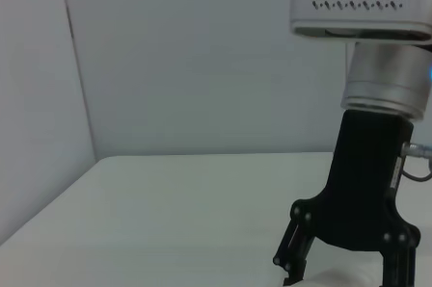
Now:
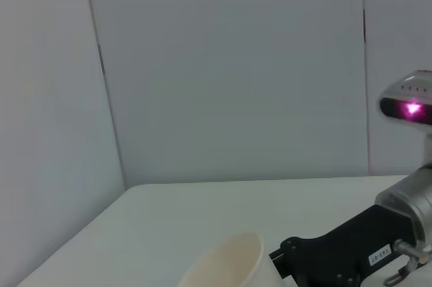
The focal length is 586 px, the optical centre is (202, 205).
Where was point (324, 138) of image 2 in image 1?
[302, 110]
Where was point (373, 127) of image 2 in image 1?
hidden
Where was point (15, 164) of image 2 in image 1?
out of view
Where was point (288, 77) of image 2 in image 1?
[267, 46]
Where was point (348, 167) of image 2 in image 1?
[326, 141]
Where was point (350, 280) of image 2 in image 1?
moved
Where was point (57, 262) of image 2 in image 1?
[24, 238]
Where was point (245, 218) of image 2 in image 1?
[221, 193]
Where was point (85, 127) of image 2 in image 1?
[53, 95]
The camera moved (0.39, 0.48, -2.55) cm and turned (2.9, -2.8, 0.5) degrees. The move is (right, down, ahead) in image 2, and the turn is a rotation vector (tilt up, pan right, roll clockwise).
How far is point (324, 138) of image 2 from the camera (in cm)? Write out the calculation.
Same point in image 1: (302, 110)
Lens distortion: small
With the camera's turn undone = (302, 110) rotated by (-2.9, 2.8, -0.5) degrees = (330, 138)
Shift in x = 330 - 324 = 6 px, too small to triangulate
Depth by eye ≈ 86.1 cm
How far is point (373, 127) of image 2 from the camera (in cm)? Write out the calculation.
Same point in image 1: hidden, so can't triangulate
Depth by eye ≈ 83.7 cm
